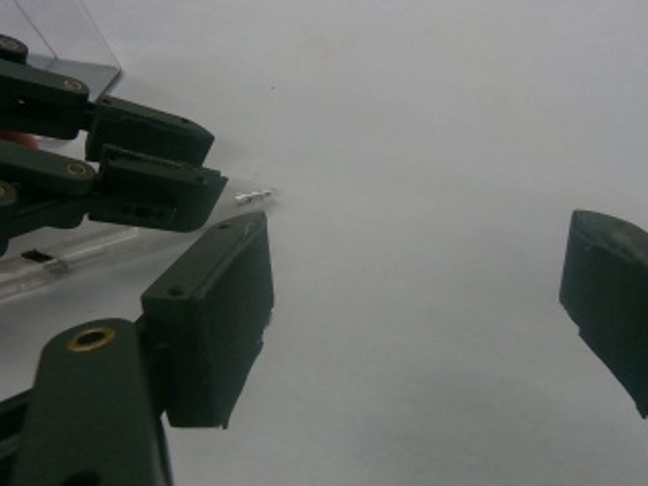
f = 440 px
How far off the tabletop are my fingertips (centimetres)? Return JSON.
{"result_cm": 5.0}

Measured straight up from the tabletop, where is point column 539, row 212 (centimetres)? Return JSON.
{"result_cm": 0.0}

